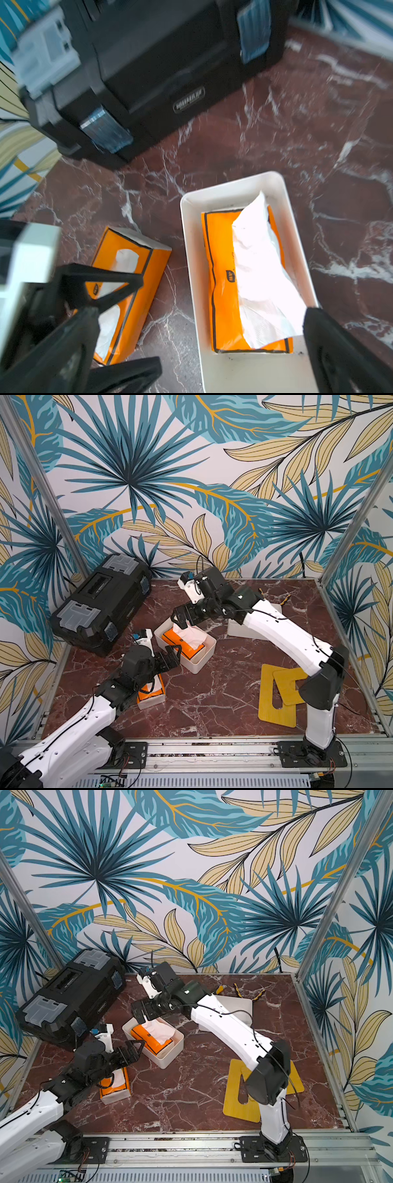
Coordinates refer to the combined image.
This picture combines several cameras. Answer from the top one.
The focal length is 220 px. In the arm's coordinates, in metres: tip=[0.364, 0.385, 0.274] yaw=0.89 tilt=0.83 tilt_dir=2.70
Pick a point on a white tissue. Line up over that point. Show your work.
White tissue: pixel (260, 272)
Spot straight below the gripper: (235, 294)
Offset right in the image ≈ 0.028 m
Offset up in the image ≈ 0.021 m
Image right, in the arm's axes = (cos(yaw), sin(yaw)) = (cos(0.89), sin(0.89)) = (0.629, 0.777)
Image up, in the arm's axes = (-sin(yaw), cos(yaw)) = (-0.777, 0.629)
Move = offset right * image right + offset up * image up = 0.028 * (0.629, 0.777) + 0.021 * (-0.777, 0.629) = (0.001, 0.035) m
Target = tip + move = (0.364, 0.385) + (0.001, 0.035) = (0.365, 0.420) m
Length of the move = sqrt(0.001^2 + 0.035^2) = 0.035 m
Lined up to begin with (within 0.02 m)? 0.035 >= 0.02, so no
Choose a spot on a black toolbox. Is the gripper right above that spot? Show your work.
Black toolbox: pixel (160, 68)
Spot straight below the gripper: (235, 294)
Offset right in the image ≈ -0.084 m
Offset up in the image ≈ 0.268 m
Image right, in the arm's axes = (cos(yaw), sin(yaw)) = (cos(0.89), sin(0.89)) = (0.629, 0.777)
Image up, in the arm's axes = (-sin(yaw), cos(yaw)) = (-0.777, 0.629)
Move = offset right * image right + offset up * image up = -0.084 * (0.629, 0.777) + 0.268 * (-0.777, 0.629) = (-0.261, 0.103) m
Target = tip + move = (0.364, 0.385) + (-0.261, 0.103) = (0.103, 0.488) m
Length of the move = sqrt((-0.261)^2 + 0.103^2) = 0.281 m
Lined up (within 0.02 m)? 0.281 >= 0.02, so no
